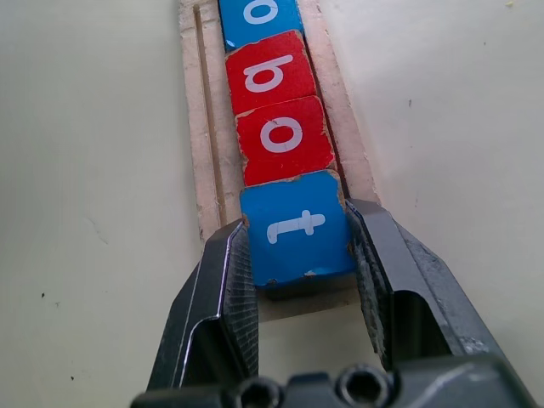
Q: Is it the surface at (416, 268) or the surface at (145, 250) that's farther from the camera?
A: the surface at (145, 250)
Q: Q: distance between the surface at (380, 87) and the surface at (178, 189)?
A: around 8.4 centimetres
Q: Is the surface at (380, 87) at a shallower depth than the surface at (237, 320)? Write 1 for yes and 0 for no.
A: 0
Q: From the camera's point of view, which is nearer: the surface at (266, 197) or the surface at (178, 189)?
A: the surface at (266, 197)
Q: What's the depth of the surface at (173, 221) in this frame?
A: around 11.7 centimetres
